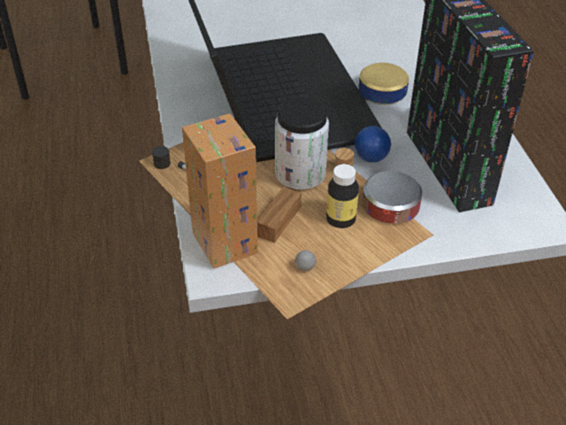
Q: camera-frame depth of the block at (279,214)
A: About 1.11 m.
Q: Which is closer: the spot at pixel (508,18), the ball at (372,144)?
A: The ball at (372,144).
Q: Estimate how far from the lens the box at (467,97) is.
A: About 1.07 m.
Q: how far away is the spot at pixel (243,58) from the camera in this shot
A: About 1.43 m.
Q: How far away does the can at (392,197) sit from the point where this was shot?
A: About 1.13 m.
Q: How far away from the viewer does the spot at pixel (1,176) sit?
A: About 2.60 m.
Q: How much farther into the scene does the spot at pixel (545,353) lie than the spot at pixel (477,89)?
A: About 1.06 m.
